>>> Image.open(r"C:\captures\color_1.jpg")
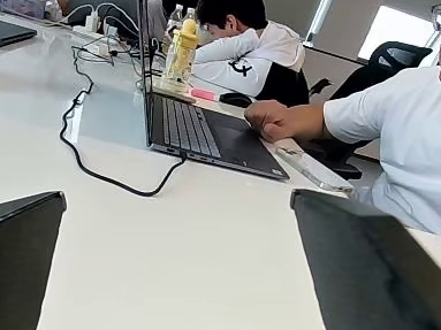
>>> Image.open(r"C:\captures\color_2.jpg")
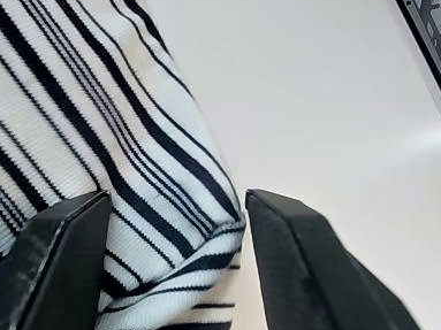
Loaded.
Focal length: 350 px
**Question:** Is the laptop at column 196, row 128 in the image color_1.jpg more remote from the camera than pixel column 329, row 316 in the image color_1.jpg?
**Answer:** Yes

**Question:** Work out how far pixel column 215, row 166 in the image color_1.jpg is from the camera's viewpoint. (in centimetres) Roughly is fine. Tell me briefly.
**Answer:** Close to 58 cm.

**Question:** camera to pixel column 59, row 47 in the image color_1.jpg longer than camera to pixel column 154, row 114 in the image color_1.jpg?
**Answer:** Yes

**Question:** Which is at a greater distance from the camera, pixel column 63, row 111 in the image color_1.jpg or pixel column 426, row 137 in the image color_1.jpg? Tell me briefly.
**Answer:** Pixel column 426, row 137 in the image color_1.jpg lies farther out.

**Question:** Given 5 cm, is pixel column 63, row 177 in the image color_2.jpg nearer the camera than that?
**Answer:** No

